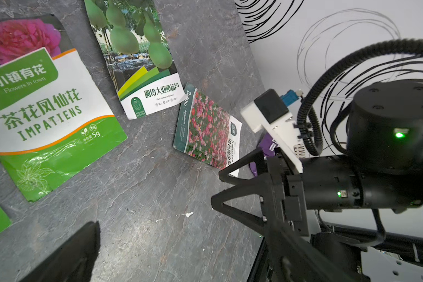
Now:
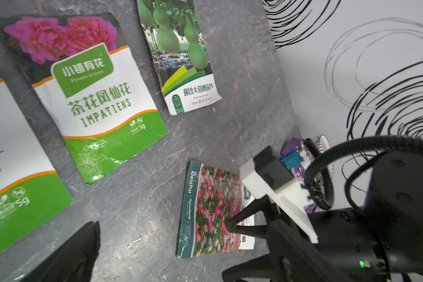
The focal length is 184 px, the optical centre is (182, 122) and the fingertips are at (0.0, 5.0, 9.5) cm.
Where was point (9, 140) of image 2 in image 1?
out of view
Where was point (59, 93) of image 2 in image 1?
out of view
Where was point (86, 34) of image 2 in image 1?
[21, 38]
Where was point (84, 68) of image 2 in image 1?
[20, 77]
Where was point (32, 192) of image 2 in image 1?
out of view
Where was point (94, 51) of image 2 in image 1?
[32, 57]
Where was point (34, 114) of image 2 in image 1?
out of view
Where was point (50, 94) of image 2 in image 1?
out of view
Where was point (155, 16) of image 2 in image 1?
[108, 15]
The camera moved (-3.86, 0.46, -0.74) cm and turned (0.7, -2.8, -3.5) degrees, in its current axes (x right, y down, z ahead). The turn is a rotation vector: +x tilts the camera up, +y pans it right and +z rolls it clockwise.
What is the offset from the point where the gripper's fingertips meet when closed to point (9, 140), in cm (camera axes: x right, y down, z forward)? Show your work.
Same point in image 1: out of view, so can't triangulate
Depth by eye ≈ 14.0 cm
Right of the camera ≈ -13.2 cm
Down from the camera ≈ 1.2 cm
Offset = (right, down, depth) - fingertips = (-13.2, 1.2, 14.0) - (0.0, 5.0, 9.5) = (-13.2, -3.8, 4.5) cm
Between the fingers? no
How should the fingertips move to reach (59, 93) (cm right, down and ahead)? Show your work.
Same point in image 1: out of view, so can't triangulate
Depth by eye ≈ 16.2 cm
Right of the camera ≈ -10.9 cm
Down from the camera ≈ -2.4 cm
Offset = (right, down, depth) - fingertips = (-10.9, -2.4, 16.2) - (0.0, 5.0, 9.5) = (-10.9, -7.4, 6.7) cm
Between the fingers? no
